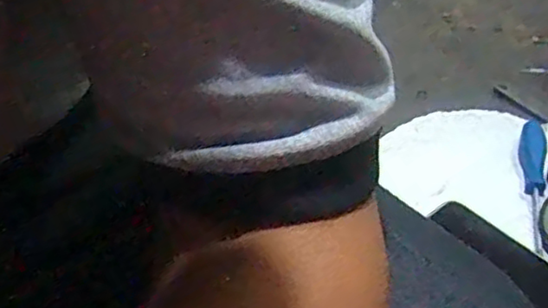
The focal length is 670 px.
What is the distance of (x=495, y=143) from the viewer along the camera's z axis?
577mm

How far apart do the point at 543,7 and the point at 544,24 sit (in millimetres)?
38

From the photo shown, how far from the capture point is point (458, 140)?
23.75 inches

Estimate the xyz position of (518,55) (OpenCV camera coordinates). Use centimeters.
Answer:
(42.8, -17.3, 113.6)

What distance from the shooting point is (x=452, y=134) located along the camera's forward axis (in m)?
0.610

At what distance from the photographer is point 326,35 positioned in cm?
17.7

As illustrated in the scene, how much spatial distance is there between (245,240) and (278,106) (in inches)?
1.63

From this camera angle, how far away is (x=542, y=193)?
52.8 centimetres

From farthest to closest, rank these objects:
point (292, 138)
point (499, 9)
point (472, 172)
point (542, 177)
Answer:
point (499, 9) → point (472, 172) → point (542, 177) → point (292, 138)

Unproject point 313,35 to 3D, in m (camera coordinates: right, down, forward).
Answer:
(0.011, -0.031, 0.175)

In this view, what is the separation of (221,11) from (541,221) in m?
0.415

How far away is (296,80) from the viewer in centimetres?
17.8

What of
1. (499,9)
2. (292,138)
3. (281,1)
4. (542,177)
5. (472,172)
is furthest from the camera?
(499,9)

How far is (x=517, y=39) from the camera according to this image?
3.782 ft

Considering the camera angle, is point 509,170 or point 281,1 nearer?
point 281,1

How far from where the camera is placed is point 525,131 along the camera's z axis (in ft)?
1.865

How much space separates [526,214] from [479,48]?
29.18 inches

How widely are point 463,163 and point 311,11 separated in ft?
1.505

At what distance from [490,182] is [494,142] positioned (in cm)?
4.0

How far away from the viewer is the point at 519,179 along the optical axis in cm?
54.0

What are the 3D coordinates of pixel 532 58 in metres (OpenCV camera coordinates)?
(0.449, -0.167, 1.122)

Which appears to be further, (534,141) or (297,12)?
(534,141)

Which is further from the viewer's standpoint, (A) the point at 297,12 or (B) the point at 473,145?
(B) the point at 473,145
